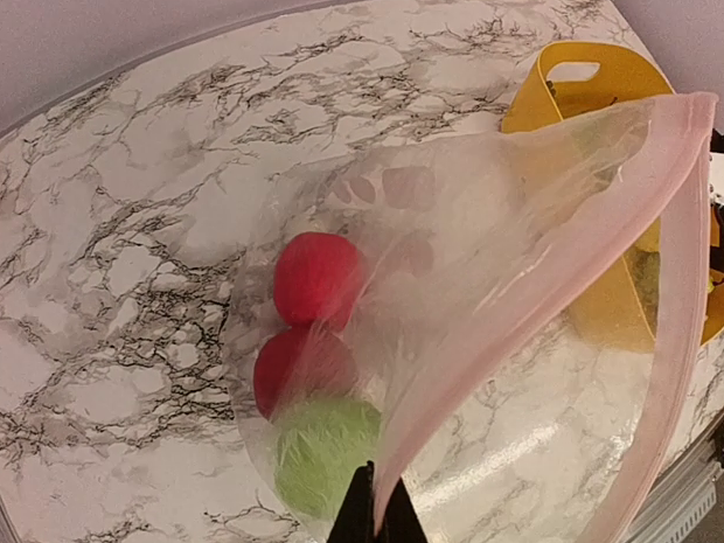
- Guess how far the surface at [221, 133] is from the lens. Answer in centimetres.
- Seen from the camera, the surface at [221, 133] lies at a depth of 36.4 cm.
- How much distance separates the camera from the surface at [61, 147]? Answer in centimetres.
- From the lens, the surface at [61, 147] is about 34.1 cm away.
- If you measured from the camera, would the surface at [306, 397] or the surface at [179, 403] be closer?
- From the camera's viewpoint, the closer of the surface at [306, 397] and the surface at [179, 403] is the surface at [306, 397].
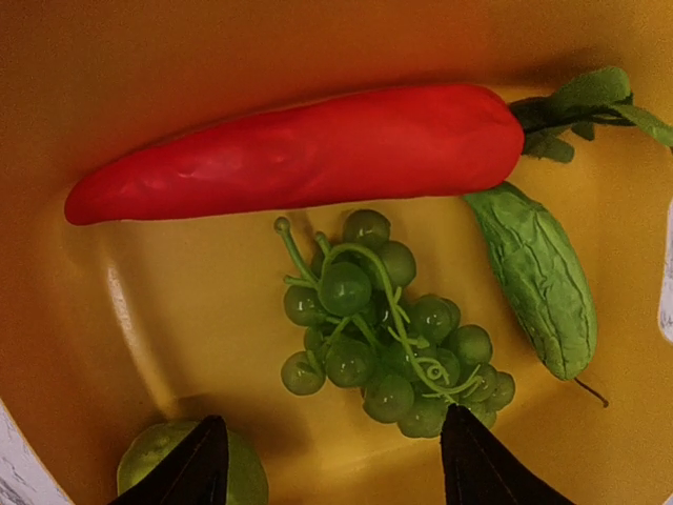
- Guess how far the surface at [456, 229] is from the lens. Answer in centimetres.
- Seen from the camera, the surface at [456, 229] lies at a depth of 15.8 cm.
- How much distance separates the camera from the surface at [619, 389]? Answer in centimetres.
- From the lens, the surface at [619, 389] is about 15.0 cm away.
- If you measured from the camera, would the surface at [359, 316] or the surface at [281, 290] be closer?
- From the camera's viewpoint, the closer of the surface at [359, 316] and the surface at [281, 290] is the surface at [359, 316].
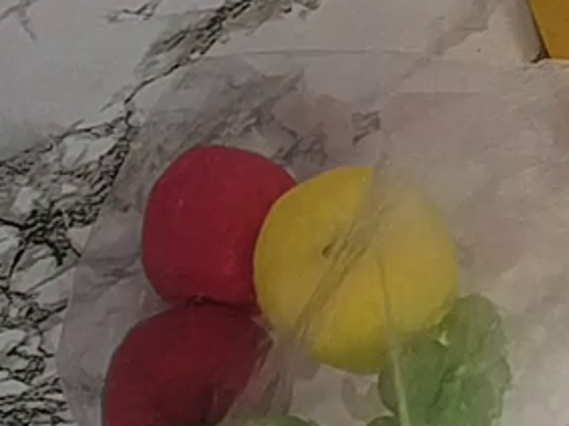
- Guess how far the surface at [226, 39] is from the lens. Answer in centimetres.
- Seen from the camera, the surface at [226, 39] lies at a depth of 37.0 cm.
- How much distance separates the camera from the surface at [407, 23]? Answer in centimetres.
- From the lens, the surface at [407, 23] is about 39.2 cm away.
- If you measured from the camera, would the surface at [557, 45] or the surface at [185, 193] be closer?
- From the camera's viewpoint, the closer of the surface at [557, 45] and the surface at [185, 193] is the surface at [185, 193].
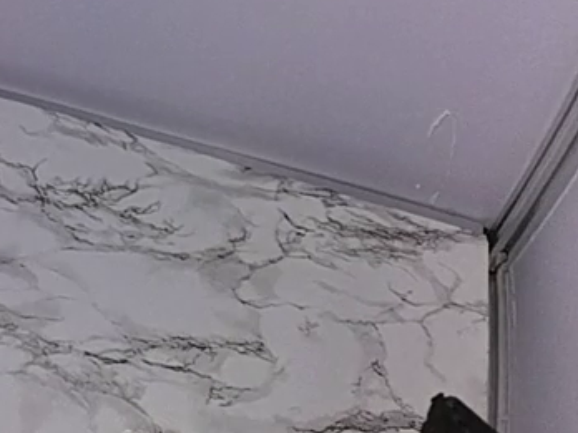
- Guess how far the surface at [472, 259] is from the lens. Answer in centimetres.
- Seen from the camera, the surface at [472, 259] lies at a depth of 49.7 cm.
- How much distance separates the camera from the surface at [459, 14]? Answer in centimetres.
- From the lens, the surface at [459, 14] is about 41.1 cm away.
